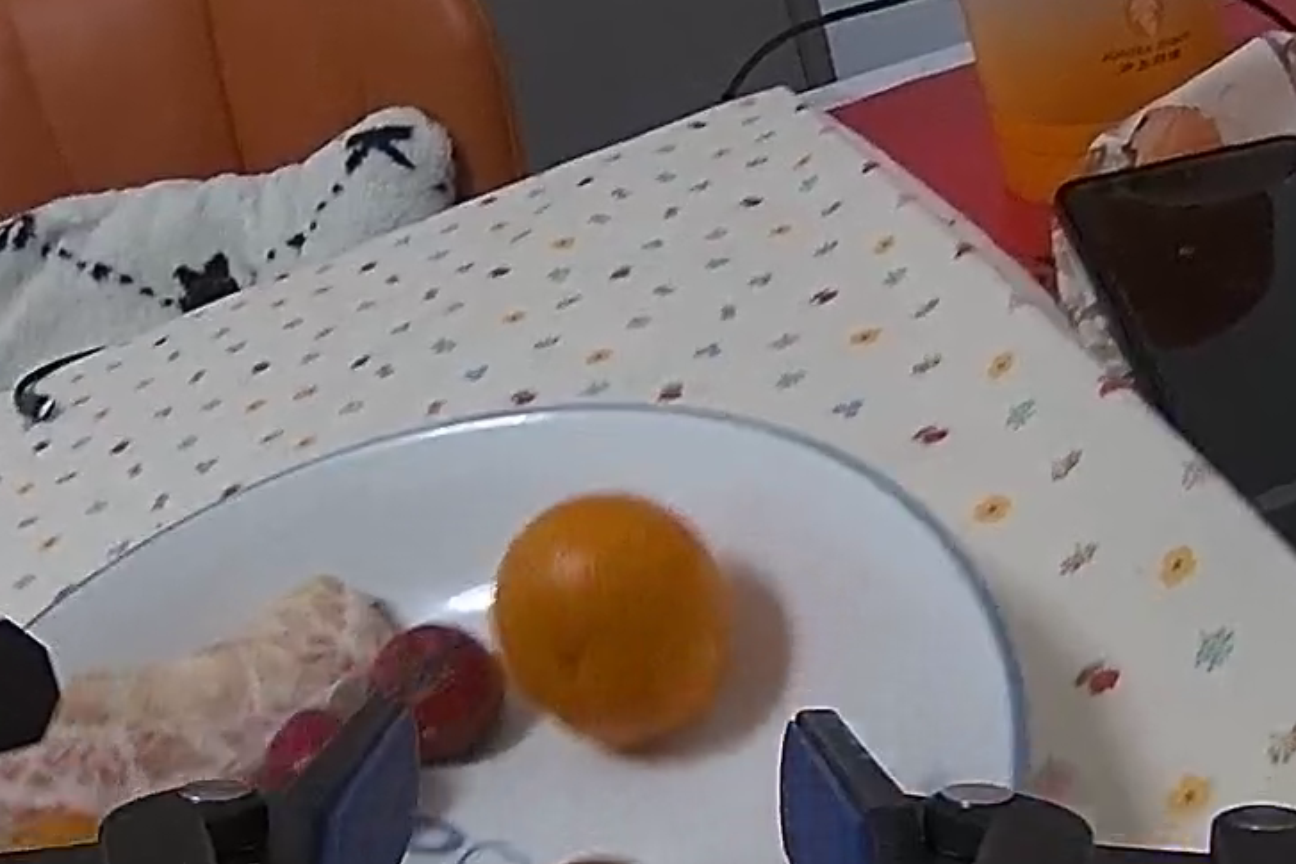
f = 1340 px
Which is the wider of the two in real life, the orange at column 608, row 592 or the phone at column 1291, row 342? the phone
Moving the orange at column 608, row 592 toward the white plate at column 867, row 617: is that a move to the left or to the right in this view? right
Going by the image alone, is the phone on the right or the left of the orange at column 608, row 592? right
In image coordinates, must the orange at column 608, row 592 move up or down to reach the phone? up
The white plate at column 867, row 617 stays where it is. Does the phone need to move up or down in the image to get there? down
